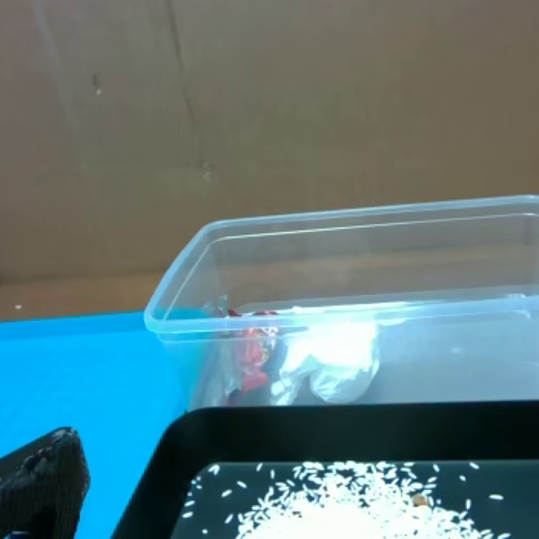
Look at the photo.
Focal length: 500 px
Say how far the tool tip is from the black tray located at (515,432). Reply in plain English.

About 249 millimeters from the black tray.

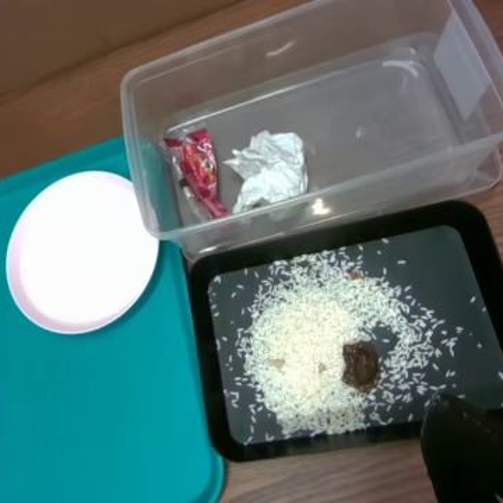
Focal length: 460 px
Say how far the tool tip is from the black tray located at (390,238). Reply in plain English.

About 386 millimeters from the black tray located at (390,238).

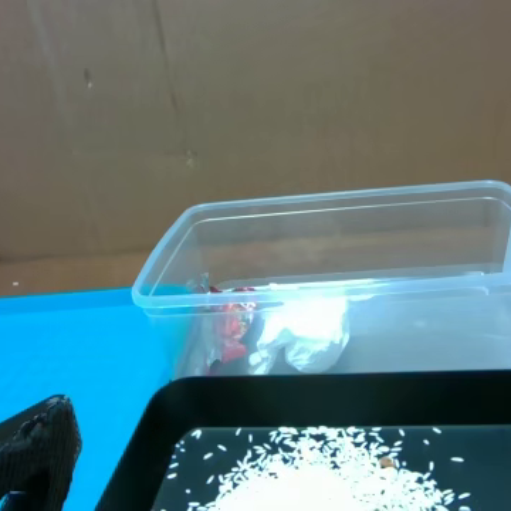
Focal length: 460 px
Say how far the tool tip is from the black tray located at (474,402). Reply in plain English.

About 249 millimeters from the black tray.

